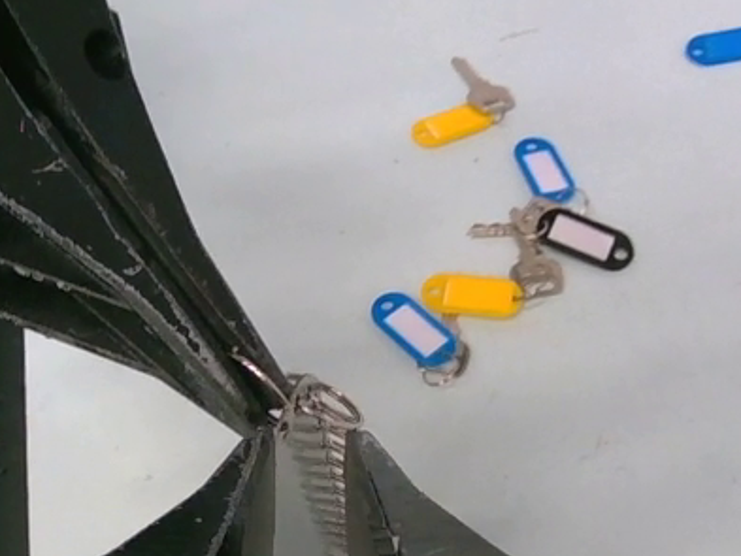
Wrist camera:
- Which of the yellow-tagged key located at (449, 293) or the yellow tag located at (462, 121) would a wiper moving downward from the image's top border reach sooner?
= the yellow tag
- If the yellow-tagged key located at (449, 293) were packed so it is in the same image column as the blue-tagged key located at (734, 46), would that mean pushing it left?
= no
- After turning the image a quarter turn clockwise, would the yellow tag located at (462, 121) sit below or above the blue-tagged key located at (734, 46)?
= above
